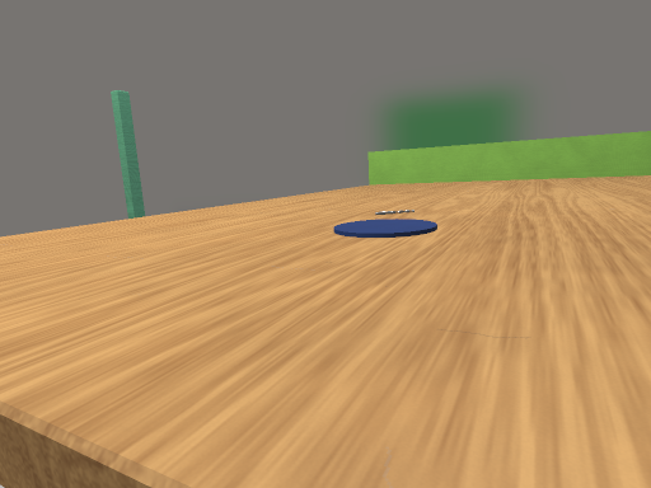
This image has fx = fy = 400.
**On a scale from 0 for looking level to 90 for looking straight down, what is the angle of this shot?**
10 degrees

